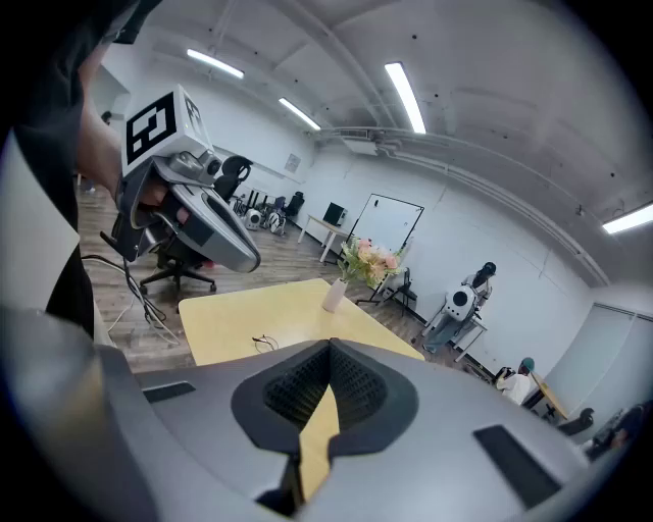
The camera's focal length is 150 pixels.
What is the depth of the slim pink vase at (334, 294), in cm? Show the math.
Physical size ~ 12.8 cm
Edge pixels: (327, 310), (342, 280)
Size in pixels = sqrt((342 - 327)**2 + (310 - 280)**2) = 34 px
Distance = focal length * physical size / size in pixels = 150 * 12.8 / 34 = 56.5 cm
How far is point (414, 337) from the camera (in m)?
2.145
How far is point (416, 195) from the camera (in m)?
2.977
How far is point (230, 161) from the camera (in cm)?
77.1
